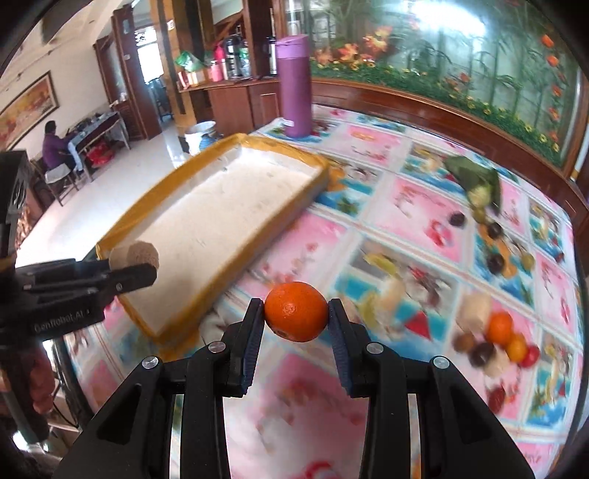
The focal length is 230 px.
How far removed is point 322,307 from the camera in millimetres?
113

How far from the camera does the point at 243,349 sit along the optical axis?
0.242 ft

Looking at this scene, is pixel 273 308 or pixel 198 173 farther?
pixel 198 173

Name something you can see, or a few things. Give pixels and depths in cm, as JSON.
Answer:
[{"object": "tray", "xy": [206, 291], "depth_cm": 18.4}, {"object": "beige fruit", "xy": [134, 254], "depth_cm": 15.1}, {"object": "orange", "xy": [296, 311], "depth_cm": 10.9}]

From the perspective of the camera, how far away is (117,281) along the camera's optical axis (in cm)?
12.1

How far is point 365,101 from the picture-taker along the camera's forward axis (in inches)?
39.62

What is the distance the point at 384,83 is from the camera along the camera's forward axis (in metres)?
0.900

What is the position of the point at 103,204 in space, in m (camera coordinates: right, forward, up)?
(-2.048, 1.777, 0.451)

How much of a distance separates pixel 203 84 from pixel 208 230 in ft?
5.866

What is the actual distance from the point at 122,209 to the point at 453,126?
2.558 meters

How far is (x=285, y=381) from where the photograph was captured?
16.0 centimetres

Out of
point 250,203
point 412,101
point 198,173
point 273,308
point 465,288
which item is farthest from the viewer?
point 412,101

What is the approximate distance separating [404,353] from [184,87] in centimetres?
215.1

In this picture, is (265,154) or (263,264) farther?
(265,154)

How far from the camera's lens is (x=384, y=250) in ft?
0.776

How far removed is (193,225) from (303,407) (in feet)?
0.816

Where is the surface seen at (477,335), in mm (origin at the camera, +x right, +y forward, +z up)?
(179, 152, -87)

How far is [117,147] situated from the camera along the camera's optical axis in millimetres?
2763
